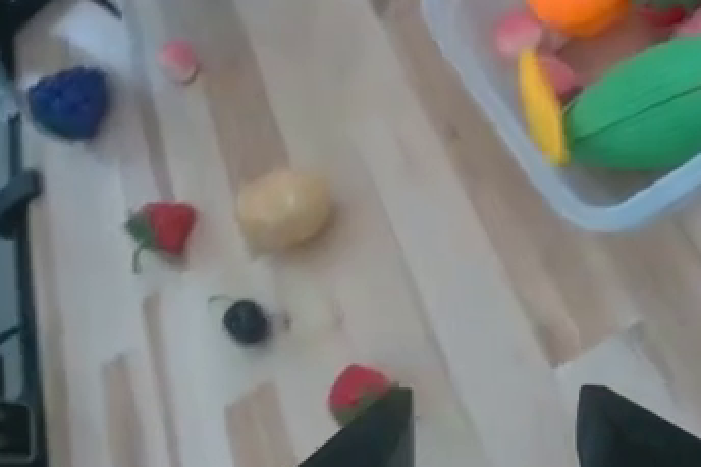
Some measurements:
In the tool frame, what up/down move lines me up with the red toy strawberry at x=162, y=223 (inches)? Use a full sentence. The up/down move of the end effector in its own frame that lines it up with the red toy strawberry at x=162, y=223 is 1.8 in down.
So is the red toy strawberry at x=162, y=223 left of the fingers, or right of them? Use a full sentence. The red toy strawberry at x=162, y=223 lies to the gripper's left.
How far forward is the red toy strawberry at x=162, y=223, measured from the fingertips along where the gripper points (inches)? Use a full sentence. To be level with the red toy strawberry at x=162, y=223, the gripper must still advance 11.9 in.
